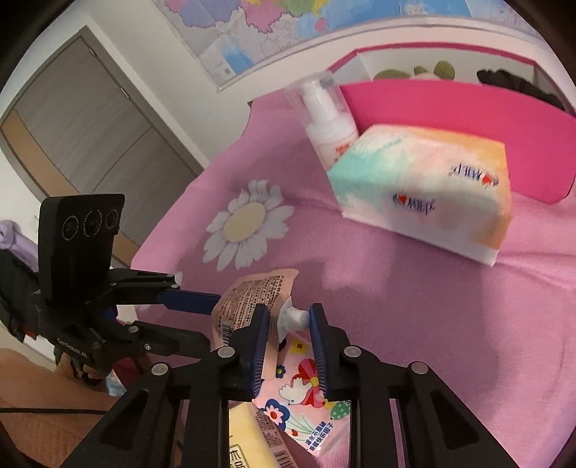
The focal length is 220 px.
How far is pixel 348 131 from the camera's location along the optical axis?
0.16 meters

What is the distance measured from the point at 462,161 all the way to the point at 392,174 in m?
0.05

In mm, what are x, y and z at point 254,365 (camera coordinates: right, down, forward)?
(-14, 45, 81)

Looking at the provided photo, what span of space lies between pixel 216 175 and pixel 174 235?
0.15 metres

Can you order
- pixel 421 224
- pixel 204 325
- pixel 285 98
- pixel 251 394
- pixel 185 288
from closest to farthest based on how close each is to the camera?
pixel 251 394
pixel 421 224
pixel 204 325
pixel 185 288
pixel 285 98

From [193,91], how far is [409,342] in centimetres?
104.6

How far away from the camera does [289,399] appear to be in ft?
0.33

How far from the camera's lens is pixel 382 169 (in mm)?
126

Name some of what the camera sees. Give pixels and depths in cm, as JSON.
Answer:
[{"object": "pouch", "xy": [251, 292], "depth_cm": 14.5}, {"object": "cartoon-printed tissue pack", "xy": [306, 396], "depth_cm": 9.8}, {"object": "yellow packet", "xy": [251, 439], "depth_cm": 9.6}]

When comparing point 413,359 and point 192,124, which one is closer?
point 413,359

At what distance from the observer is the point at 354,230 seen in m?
0.18

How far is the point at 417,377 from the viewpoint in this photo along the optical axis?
0.06 metres

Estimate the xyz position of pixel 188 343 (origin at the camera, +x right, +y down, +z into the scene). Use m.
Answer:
(-0.063, 0.056, 0.120)

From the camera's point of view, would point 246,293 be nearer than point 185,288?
Yes

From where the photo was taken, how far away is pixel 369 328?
138 mm

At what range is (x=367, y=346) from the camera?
0.13 metres

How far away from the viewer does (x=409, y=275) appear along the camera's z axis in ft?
0.47

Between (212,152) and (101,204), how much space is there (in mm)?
1233
